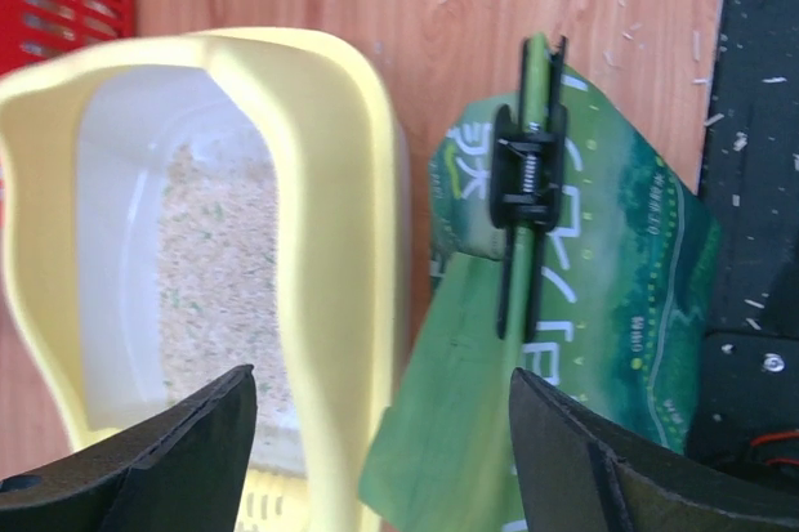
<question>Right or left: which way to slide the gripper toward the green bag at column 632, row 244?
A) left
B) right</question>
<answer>B</answer>
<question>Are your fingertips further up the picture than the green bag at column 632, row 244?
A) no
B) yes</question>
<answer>A</answer>
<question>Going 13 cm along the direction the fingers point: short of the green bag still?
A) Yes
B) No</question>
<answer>B</answer>
